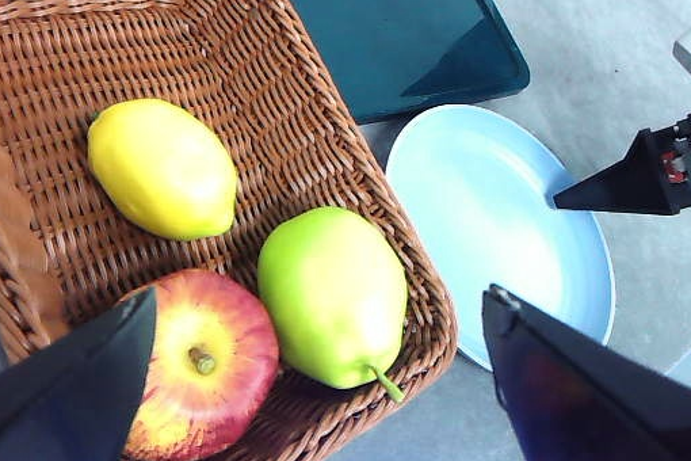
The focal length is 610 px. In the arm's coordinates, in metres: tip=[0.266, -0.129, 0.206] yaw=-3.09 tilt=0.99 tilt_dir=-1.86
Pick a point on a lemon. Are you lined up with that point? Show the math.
Lemon: at (164, 168)
Where the gripper would land, going straight down: (130, 458)
Gap right in the picture ≈ -0.014 m, ignoring height (the point only appears right of the landing spot because of the viewpoint)
Gap up in the picture ≈ 0.109 m
Picture right, in the arm's axes = (cos(yaw), sin(yaw)) = (cos(-3.09), sin(-3.09)) = (-0.999, -0.052)
Picture up, in the arm's axes = (-sin(yaw), cos(yaw)) = (0.052, -0.999)
Move = gap right * picture right + gap up * picture up = -0.014 * (-0.999, -0.052) + 0.109 * (0.052, -0.999) = (0.020, -0.108) m
Goal = tip + move = (0.266, -0.129) + (0.020, -0.108) = (0.286, -0.237) m
Distance to move = sqrt(0.020^2 + (-0.108)^2) = 0.110 m
Lined up (within 0.02 m)? 0.110 >= 0.02, so no
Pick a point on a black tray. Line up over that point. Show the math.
Black tray: at (393, 19)
Where the gripper would land, going straight down: (130, 458)
Gap right in the picture ≈ 0.153 m
Gap up in the picture ≈ 0.327 m
Picture right, in the arm's axes = (cos(yaw), sin(yaw)) = (cos(-3.09), sin(-3.09)) = (-0.999, -0.052)
Picture up, in the arm's axes = (-sin(yaw), cos(yaw)) = (0.052, -0.999)
Move = gap right * picture right + gap up * picture up = 0.153 * (-0.999, -0.052) + 0.327 * (0.052, -0.999) = (-0.136, -0.335) m
Goal = tip + move = (0.266, -0.129) + (-0.136, -0.335) = (0.130, -0.464) m
Distance to move = sqrt((-0.136)^2 + (-0.335)^2) = 0.362 m
Lined up before moving (within 0.02 m)? 0.362 >= 0.02, so no
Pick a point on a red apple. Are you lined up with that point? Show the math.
Red apple: at (205, 359)
Where the gripper would land, going straight down: (130, 458)
Gap right in the picture ≈ 0.010 m
Gap up in the picture ≈ 0.026 m
Picture right, in the arm's axes = (cos(yaw), sin(yaw)) = (cos(-3.09), sin(-3.09)) = (-0.999, -0.052)
Picture up, in the arm's axes = (-sin(yaw), cos(yaw)) = (0.052, -0.999)
Move = gap right * picture right + gap up * picture up = 0.010 * (-0.999, -0.052) + 0.026 * (0.052, -0.999) = (-0.009, -0.026) m
Goal = tip + move = (0.266, -0.129) + (-0.009, -0.026) = (0.257, -0.155) m
Distance to move = sqrt((-0.009)^2 + (-0.026)^2) = 0.028 m
Lined up (within 0.02 m)? 0.028 >= 0.02, so no
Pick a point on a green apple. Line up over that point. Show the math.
Green apple: at (332, 290)
Where the gripper would land, going straight down: (130, 458)
Gap right in the picture ≈ 0.060 m
Gap up in the picture ≈ 0.059 m
Picture right, in the arm's axes = (cos(yaw), sin(yaw)) = (cos(-3.09), sin(-3.09)) = (-0.999, -0.052)
Picture up, in the arm's axes = (-sin(yaw), cos(yaw)) = (0.052, -0.999)
Move = gap right * picture right + gap up * picture up = 0.060 * (-0.999, -0.052) + 0.059 * (0.052, -0.999) = (-0.057, -0.062) m
Goal = tip + move = (0.266, -0.129) + (-0.057, -0.062) = (0.209, -0.191) m
Distance to move = sqrt((-0.057)^2 + (-0.062)^2) = 0.084 m
Lined up before moving (within 0.02 m)? 0.084 >= 0.02, so no
